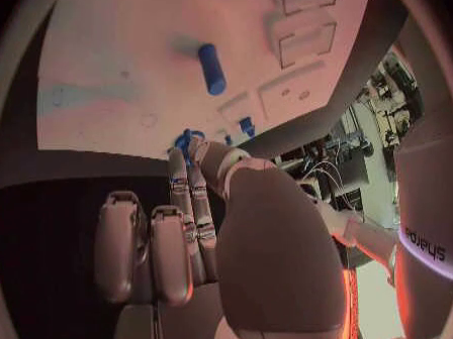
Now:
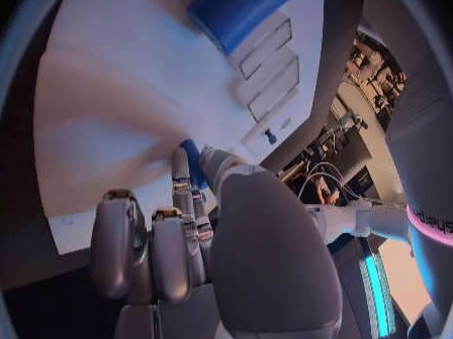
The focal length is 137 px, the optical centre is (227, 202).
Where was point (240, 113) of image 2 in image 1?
[266, 56]
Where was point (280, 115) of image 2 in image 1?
[302, 81]
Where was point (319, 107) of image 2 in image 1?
[335, 102]
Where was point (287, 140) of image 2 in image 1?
[300, 119]
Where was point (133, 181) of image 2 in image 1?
[140, 75]
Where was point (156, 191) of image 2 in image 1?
[159, 102]
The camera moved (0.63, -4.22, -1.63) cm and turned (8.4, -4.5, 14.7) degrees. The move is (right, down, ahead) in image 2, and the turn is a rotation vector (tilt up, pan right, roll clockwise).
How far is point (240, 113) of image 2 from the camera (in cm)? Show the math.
In image 1: (266, 56)
Lens distortion: too large to triangulate
Estimated depth ≈ 15.4 cm
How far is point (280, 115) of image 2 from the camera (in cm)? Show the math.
In image 1: (302, 81)
Lens distortion: too large to triangulate
Estimated depth ≈ 19.6 cm
